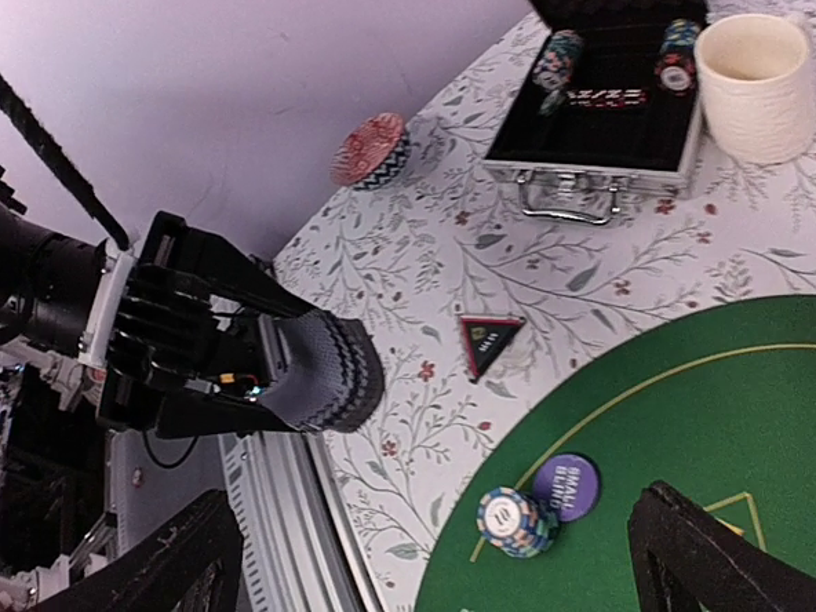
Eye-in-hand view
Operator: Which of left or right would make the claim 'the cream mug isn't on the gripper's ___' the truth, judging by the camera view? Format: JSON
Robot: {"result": "left"}
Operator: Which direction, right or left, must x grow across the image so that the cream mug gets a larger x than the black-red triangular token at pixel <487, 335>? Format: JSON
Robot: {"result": "right"}
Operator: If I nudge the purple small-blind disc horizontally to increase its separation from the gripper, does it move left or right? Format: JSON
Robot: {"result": "right"}
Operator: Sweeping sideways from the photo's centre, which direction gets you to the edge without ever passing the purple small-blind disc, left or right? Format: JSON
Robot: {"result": "left"}
